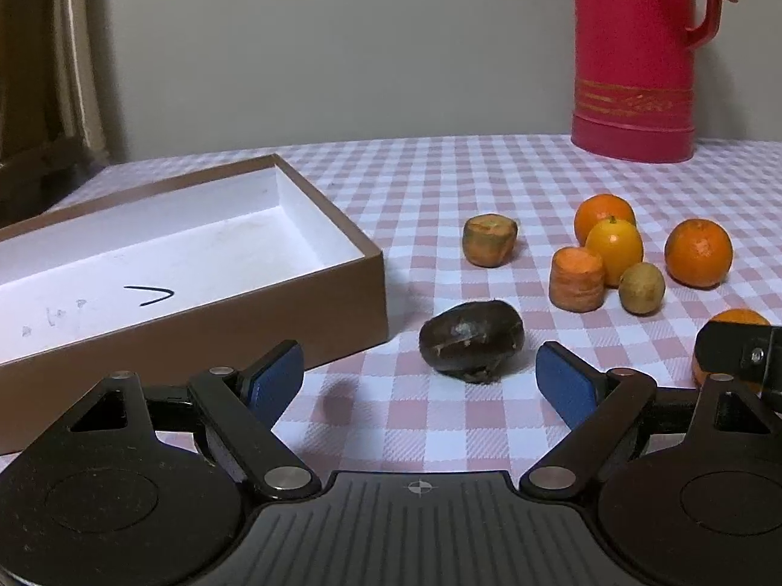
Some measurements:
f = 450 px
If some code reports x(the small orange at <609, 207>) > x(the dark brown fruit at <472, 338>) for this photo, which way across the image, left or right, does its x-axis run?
right

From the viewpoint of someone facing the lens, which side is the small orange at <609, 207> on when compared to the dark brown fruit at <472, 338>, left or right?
left

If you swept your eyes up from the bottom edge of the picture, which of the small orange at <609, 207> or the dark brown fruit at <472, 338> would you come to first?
the dark brown fruit

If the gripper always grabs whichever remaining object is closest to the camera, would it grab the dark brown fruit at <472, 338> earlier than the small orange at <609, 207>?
yes

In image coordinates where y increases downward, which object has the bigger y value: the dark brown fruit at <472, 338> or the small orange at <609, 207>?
the dark brown fruit

